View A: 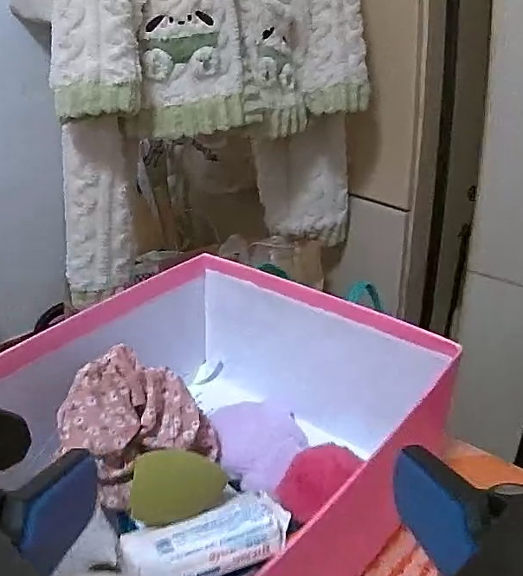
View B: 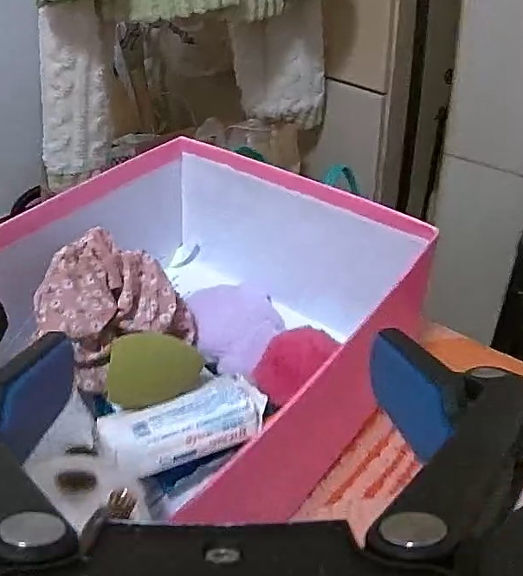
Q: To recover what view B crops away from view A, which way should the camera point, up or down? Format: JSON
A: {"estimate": "up"}
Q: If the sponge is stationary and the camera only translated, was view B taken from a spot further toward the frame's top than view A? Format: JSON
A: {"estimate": "no"}
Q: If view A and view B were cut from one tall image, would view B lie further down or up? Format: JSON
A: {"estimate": "down"}
